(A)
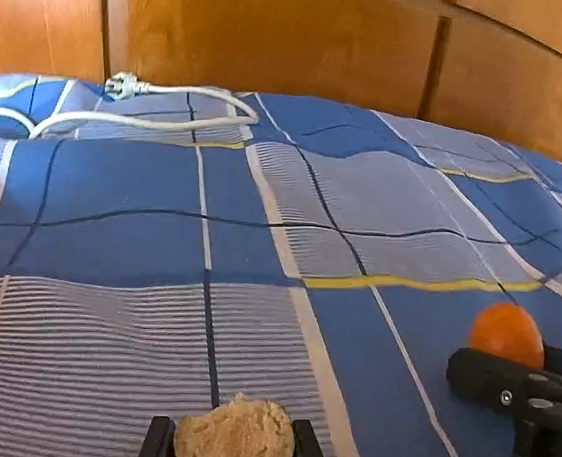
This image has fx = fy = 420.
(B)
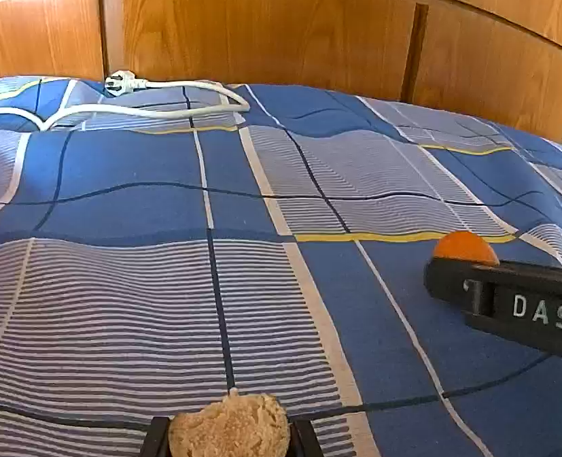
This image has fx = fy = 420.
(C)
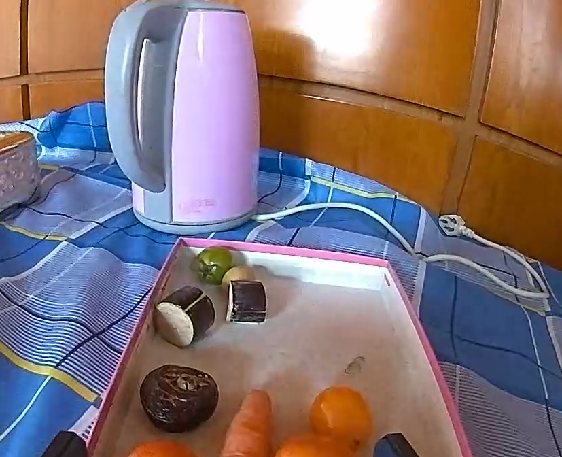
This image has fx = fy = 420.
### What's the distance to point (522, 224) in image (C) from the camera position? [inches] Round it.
22 inches, roughly.

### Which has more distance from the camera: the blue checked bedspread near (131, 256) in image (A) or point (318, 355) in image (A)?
Probably the blue checked bedspread near (131, 256) in image (A).

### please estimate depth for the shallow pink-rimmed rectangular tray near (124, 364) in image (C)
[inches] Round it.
Close to 8 inches.

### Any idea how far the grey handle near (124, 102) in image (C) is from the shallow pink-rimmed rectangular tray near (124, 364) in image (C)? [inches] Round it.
I'd say 9 inches.

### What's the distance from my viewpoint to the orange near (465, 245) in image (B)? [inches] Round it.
8 inches.

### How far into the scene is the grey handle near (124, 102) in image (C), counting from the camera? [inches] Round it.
Roughly 13 inches.

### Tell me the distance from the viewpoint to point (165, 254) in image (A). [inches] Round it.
8 inches, roughly.

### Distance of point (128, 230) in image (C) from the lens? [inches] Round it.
Looks like 17 inches.

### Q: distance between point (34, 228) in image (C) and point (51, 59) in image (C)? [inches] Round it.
Straight line: 16 inches.

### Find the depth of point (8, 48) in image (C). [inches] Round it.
Somewhere near 26 inches.

